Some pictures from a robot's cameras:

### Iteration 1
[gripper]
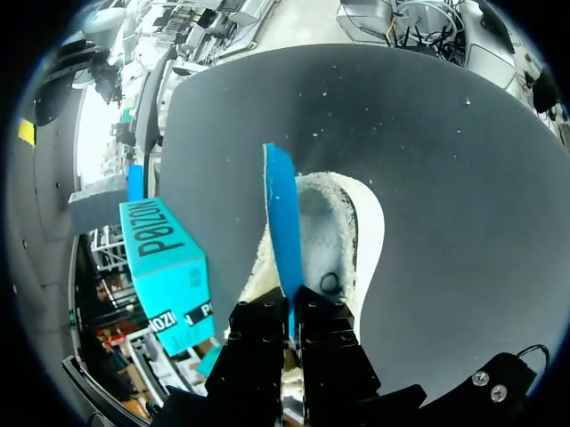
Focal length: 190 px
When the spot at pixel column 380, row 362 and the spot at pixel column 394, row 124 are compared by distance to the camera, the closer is the spot at pixel column 394, row 124.
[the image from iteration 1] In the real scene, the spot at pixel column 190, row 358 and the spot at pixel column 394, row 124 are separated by 248.4cm, point to point.

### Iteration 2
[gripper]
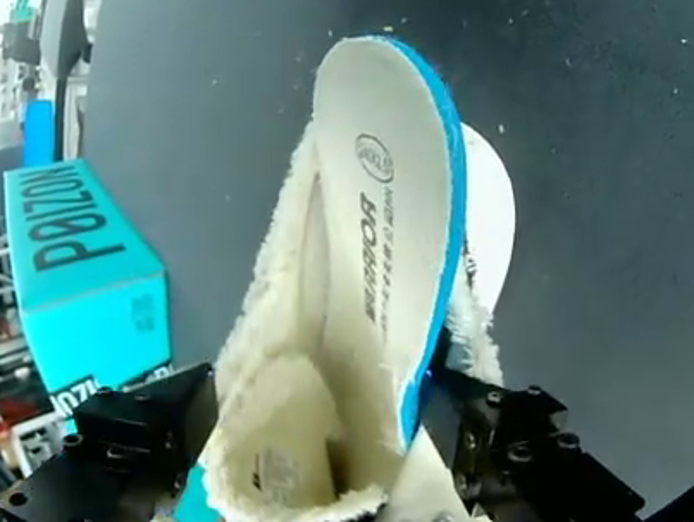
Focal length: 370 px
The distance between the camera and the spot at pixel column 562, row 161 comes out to 11.0cm.
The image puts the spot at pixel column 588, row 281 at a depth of 11.4cm.
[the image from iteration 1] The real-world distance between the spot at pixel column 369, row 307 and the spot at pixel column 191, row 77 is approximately 55.8cm.
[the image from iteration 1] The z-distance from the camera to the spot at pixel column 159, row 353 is 134.2cm.
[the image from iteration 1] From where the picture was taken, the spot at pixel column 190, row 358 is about 148.1cm away.
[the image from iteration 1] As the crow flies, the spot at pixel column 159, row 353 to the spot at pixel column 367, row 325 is 246.0cm.
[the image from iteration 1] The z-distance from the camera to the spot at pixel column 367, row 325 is 15.3cm.
